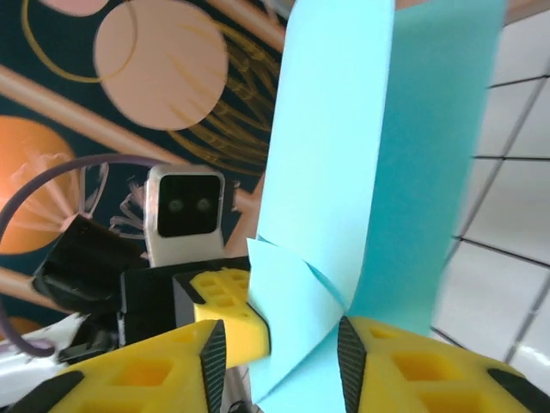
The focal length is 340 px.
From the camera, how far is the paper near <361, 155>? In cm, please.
Approx. 10 cm
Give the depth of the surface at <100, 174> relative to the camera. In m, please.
Approx. 0.66 m
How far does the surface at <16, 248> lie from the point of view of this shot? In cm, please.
Approx. 65 cm
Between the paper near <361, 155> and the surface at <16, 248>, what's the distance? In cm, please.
Approx. 76 cm
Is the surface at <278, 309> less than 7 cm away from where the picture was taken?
No
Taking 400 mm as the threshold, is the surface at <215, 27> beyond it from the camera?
Yes
